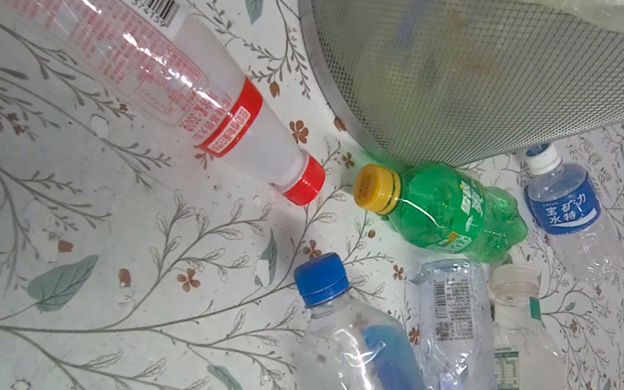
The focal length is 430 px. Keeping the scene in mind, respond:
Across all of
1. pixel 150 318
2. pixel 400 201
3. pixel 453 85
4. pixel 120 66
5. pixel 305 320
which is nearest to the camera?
pixel 120 66

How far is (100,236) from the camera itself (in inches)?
8.97

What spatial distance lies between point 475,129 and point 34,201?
24.6 cm

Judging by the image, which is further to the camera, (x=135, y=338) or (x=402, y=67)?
(x=402, y=67)

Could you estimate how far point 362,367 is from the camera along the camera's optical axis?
0.743ft

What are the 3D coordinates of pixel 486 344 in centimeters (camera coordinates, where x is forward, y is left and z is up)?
(29.6, -12.9, -10.4)

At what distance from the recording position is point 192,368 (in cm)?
23.5

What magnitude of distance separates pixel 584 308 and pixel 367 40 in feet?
1.36

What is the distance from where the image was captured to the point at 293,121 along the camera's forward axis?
306 mm

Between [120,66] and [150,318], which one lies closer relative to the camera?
[120,66]

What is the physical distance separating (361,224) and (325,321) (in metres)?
0.10

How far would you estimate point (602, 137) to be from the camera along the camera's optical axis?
1.911 ft

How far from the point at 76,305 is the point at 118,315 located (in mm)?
19

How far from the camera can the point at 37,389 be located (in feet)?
0.65

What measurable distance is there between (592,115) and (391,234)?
0.16 metres

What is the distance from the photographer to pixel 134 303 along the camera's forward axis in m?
0.23

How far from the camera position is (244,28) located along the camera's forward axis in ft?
0.99

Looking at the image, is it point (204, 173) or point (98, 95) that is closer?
point (98, 95)

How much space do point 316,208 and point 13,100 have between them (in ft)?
0.56

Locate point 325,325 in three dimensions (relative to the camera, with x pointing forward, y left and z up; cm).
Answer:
(24.1, -0.8, -7.1)

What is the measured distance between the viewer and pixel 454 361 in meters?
0.29

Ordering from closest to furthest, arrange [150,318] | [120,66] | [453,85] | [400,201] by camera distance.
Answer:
1. [120,66]
2. [150,318]
3. [453,85]
4. [400,201]

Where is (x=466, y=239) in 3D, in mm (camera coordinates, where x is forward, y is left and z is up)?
(314, -118, -32)
